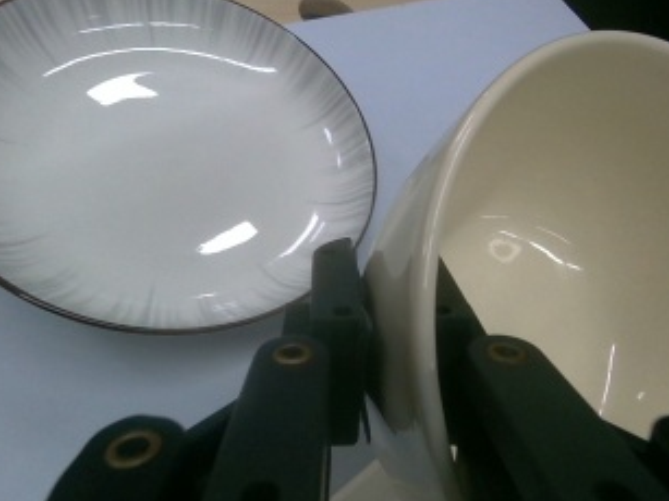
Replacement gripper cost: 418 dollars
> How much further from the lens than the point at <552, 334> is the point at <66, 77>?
7.5 centimetres
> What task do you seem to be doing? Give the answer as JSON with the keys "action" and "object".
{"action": "gripping by the rim", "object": "cream bowl"}
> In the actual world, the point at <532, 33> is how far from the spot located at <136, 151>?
34.4 centimetres
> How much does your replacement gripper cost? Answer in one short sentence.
The replacement gripper costs 418 dollars.
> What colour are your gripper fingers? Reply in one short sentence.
My gripper fingers are black.
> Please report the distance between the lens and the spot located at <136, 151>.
21.3 centimetres
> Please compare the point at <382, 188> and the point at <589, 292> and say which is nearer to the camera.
The point at <589, 292>
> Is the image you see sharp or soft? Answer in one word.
Soft
